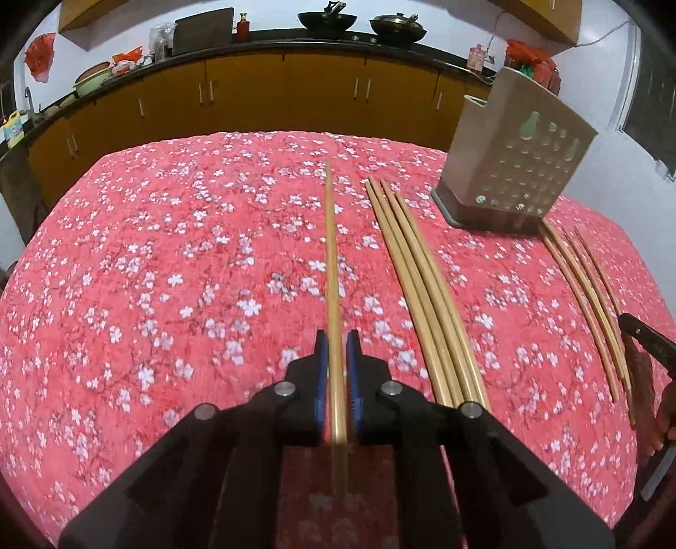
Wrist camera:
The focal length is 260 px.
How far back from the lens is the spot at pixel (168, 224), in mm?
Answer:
around 173 mm
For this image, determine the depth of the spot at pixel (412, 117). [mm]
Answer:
around 1129 mm
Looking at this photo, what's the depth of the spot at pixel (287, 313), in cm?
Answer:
around 13.8 cm
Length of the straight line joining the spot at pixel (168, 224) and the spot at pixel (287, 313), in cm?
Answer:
around 12.9 cm
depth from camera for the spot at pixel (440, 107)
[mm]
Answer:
around 1076 mm
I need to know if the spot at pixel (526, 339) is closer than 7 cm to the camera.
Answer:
nope
